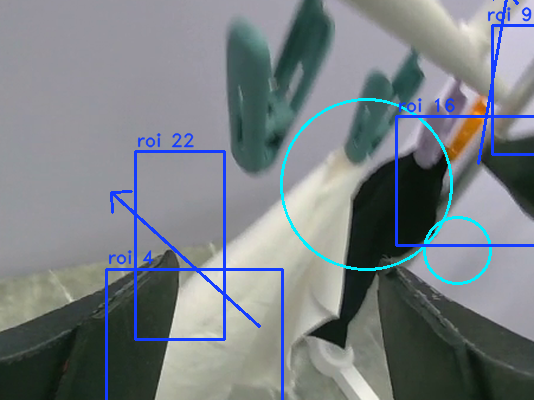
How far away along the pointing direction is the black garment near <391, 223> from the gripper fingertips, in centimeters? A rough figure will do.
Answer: 17 centimeters
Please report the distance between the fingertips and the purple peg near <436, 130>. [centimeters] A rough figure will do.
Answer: 24 centimeters
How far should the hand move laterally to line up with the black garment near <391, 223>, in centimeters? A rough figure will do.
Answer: Right: 9 centimeters
